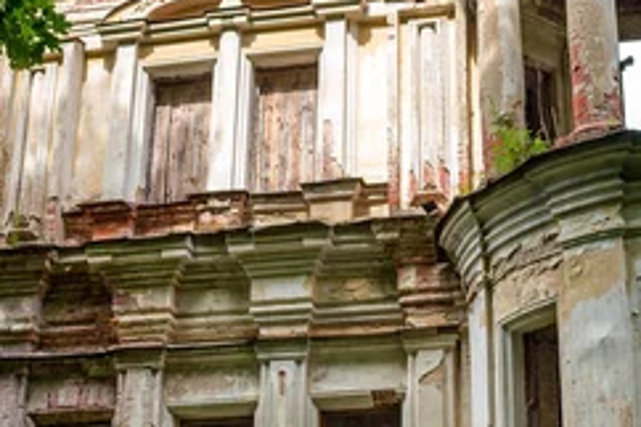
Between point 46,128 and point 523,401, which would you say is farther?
point 46,128

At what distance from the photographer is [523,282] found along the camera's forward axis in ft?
34.3

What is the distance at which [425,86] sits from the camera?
13592 millimetres

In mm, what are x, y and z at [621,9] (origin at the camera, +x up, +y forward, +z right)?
(2533, 14459, 3741)

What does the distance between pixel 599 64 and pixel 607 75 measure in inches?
4.9

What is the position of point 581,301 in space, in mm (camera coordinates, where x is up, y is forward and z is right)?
(-740, 9740, 2217)

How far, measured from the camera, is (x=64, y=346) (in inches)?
535

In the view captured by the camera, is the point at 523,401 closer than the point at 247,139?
Yes

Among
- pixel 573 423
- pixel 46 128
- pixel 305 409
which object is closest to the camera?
pixel 573 423

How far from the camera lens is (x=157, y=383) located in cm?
1298

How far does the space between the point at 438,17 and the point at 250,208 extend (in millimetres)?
3152

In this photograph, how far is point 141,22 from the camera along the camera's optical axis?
1493cm

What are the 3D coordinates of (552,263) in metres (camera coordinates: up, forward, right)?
(-0.44, 10.22, 2.06)

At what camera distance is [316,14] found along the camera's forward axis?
564 inches

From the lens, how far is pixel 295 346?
12.7m

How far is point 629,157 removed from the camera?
980 centimetres

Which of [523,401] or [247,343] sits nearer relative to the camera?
[523,401]

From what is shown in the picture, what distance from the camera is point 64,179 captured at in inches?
570

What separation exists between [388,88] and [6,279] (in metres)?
4.96

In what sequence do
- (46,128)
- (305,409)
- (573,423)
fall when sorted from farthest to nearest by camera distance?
(46,128) → (305,409) → (573,423)

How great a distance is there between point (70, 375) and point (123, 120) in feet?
10.4

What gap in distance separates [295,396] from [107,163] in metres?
3.90

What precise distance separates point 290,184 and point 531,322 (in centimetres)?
429
